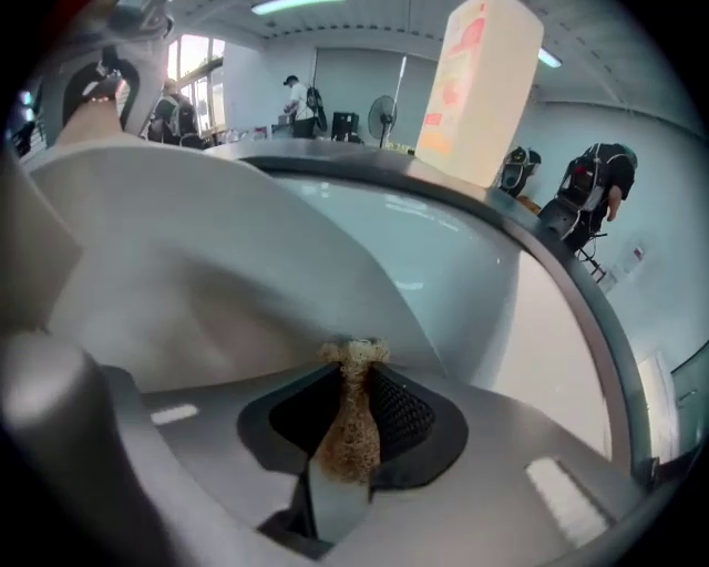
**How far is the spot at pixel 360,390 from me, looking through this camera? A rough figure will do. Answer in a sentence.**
The camera sees the spot at pixel 360,390 at a depth of 4 in.

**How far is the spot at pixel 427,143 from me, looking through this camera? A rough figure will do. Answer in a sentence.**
The camera sees the spot at pixel 427,143 at a depth of 6 in.

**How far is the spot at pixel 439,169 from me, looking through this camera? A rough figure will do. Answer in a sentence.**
The camera sees the spot at pixel 439,169 at a depth of 6 in.

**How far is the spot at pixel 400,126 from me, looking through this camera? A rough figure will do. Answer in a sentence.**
The camera sees the spot at pixel 400,126 at a depth of 97 in.

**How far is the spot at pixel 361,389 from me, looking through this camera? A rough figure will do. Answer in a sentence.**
The camera sees the spot at pixel 361,389 at a depth of 4 in.

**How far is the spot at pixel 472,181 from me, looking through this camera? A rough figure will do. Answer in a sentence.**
The camera sees the spot at pixel 472,181 at a depth of 5 in.

